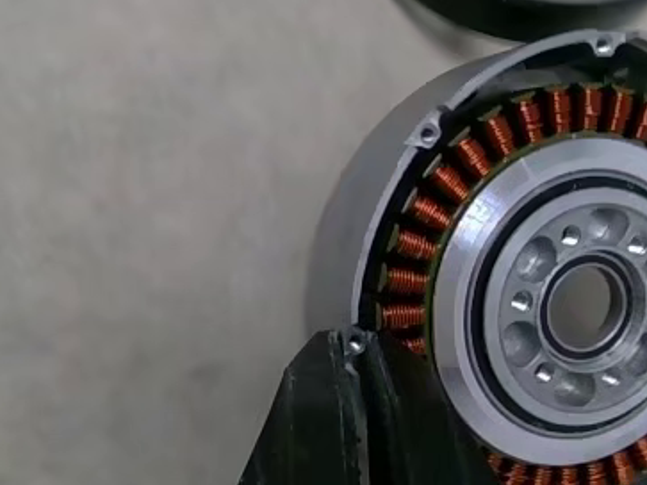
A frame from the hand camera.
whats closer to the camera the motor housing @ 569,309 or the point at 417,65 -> the motor housing @ 569,309
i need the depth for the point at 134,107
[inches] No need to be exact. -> about 5 inches
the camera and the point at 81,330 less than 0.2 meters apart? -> yes
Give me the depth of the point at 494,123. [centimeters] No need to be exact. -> about 12 centimeters
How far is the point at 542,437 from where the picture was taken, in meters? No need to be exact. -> about 0.11 meters
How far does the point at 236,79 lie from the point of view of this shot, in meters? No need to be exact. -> about 0.14 meters
